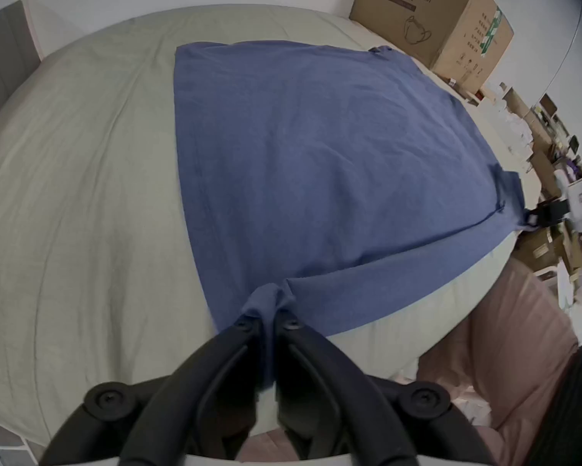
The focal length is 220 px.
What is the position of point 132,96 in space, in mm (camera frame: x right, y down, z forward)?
(-185, -162, 177)

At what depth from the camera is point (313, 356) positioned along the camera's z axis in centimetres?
6.9

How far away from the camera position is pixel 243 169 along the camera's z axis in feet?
0.582

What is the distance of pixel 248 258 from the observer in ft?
0.513

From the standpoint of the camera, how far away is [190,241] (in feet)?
0.486

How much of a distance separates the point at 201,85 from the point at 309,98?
0.433ft

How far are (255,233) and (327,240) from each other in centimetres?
5.9

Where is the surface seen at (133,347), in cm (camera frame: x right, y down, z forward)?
(-10.4, 8.1, 10.9)

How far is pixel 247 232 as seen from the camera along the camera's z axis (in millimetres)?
162

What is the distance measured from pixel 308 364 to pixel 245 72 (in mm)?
304

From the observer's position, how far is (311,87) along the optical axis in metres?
0.244

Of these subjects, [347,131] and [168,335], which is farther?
[347,131]

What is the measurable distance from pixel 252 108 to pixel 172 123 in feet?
0.280

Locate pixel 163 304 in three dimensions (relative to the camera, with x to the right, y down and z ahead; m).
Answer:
(-0.086, 0.050, 0.127)

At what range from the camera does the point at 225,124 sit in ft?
0.619

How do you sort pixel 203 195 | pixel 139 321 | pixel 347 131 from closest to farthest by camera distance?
pixel 139 321 < pixel 203 195 < pixel 347 131

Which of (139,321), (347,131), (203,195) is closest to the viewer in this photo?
(139,321)

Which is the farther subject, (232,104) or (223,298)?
(232,104)

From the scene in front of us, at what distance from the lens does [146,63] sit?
206 mm

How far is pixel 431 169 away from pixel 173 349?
344 mm

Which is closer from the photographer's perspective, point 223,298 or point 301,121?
point 223,298

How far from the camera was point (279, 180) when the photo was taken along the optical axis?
18.3cm

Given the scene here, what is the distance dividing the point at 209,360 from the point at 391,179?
0.234 meters
